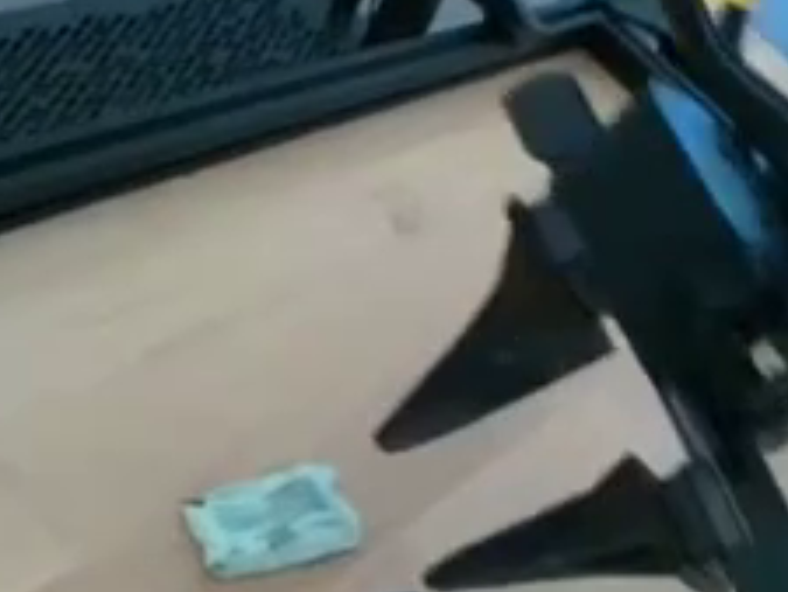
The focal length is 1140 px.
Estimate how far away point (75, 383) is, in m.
0.355
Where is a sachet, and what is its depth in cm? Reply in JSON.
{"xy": [274, 520], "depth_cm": 35.8}
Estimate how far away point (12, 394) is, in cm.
34.1
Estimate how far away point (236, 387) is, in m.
0.384
